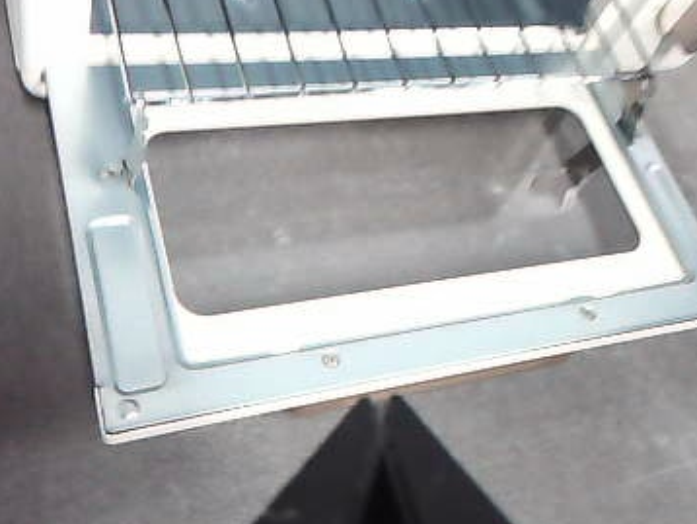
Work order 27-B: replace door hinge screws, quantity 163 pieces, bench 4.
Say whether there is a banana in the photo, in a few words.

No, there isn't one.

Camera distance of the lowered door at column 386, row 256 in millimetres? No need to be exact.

427 millimetres

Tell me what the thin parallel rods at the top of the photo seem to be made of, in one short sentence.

They seem to be made of metal wire.

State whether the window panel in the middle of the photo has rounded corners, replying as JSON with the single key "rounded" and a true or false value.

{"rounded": true}

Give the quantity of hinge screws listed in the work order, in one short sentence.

The work order lists 163 pieces.

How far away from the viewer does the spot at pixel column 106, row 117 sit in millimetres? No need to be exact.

371 millimetres

